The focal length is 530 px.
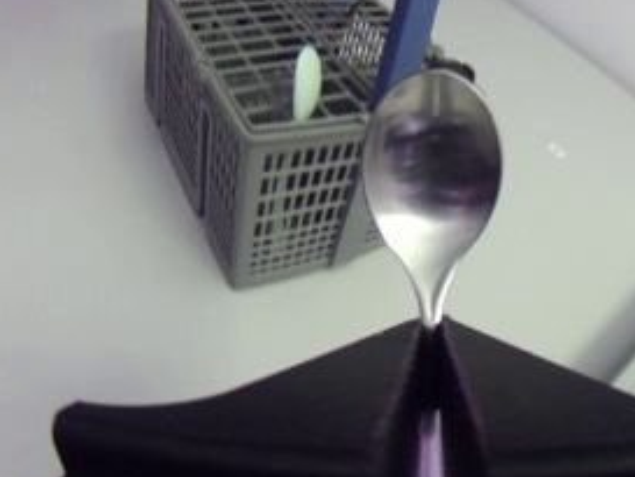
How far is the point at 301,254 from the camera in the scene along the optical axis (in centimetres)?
31.1

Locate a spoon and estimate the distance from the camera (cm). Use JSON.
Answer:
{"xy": [429, 182], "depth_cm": 10.2}

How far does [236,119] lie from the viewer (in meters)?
0.228

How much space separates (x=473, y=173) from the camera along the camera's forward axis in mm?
100

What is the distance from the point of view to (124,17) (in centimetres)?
49.9

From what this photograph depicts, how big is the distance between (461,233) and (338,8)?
0.273m

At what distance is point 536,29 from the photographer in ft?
2.304

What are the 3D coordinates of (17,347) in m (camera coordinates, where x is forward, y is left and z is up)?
(0.259, 0.172, -0.063)

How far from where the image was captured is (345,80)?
266mm

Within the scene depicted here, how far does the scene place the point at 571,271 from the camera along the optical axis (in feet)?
1.222

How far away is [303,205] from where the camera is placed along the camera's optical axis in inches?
10.92

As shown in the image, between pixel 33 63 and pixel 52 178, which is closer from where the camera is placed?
pixel 52 178

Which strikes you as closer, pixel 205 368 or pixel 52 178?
pixel 205 368

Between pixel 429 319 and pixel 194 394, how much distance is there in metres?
0.198

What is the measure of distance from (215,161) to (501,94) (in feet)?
1.246

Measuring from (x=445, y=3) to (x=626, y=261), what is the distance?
0.472 metres

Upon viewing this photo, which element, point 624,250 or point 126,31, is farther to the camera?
point 126,31

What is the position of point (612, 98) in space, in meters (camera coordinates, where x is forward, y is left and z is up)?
(0.600, -0.384, 0.183)
